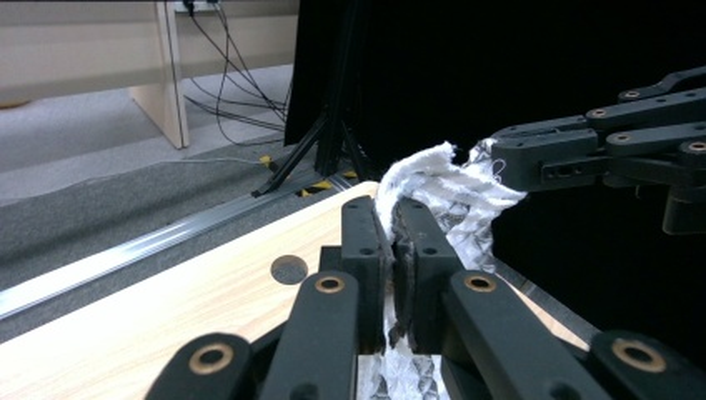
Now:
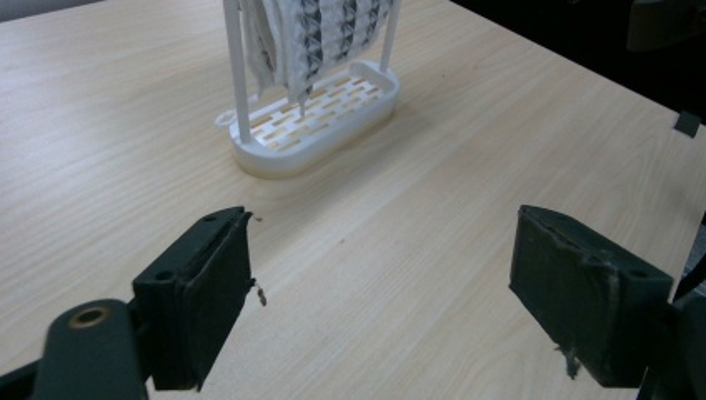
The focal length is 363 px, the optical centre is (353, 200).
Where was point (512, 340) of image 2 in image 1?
out of view
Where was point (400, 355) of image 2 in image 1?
out of view
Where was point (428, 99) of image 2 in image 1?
out of view
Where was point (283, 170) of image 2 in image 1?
out of view
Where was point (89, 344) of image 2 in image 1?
on the gripper
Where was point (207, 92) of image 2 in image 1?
out of view
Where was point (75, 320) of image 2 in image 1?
on the gripper
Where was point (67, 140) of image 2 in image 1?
out of view
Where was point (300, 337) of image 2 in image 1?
out of view
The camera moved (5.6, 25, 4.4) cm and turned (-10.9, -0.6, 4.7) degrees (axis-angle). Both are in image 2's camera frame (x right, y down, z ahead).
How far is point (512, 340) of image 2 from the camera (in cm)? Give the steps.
Match in image 1: out of view, so can't triangulate
Estimated depth: about 21.7 cm
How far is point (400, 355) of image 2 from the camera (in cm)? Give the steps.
Match in image 1: out of view, so can't triangulate
Estimated depth: about 20.1 cm
